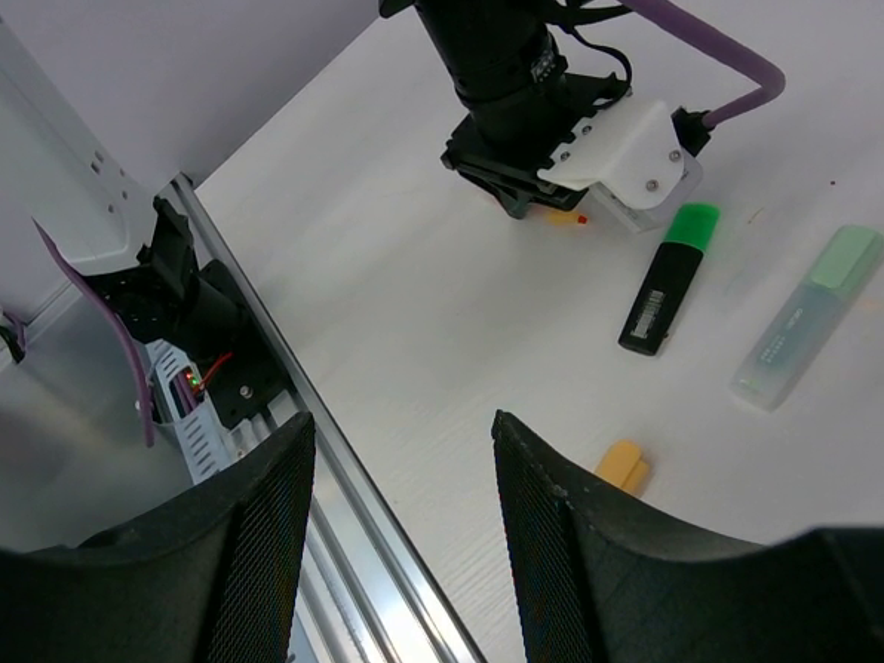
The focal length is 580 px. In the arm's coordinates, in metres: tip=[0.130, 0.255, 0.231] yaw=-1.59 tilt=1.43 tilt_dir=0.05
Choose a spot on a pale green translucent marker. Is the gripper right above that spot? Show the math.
Pale green translucent marker: pixel (792, 340)
Going straight down, the gripper lands at: (586, 570)
Gap right in the picture: about 0.131 m
Gap up in the picture: about 0.103 m
Picture right, in the arm's axes = (cos(yaw), sin(yaw)) = (cos(-1.59), sin(-1.59)) = (-0.019, -1.000)
Picture up, in the arm's axes = (-sin(yaw), cos(yaw)) = (1.000, -0.019)
Move = gap right * picture right + gap up * picture up = 0.131 * (-0.019, -1.000) + 0.103 * (1.000, -0.019) = (0.101, -0.133) m
New position = tip + move = (0.130, 0.255) + (0.101, -0.133) = (0.231, 0.122) m
Distance to move = sqrt(0.101^2 + (-0.133)^2) = 0.167 m
Lined up (within 0.02 m)? 0.167 >= 0.02, so no
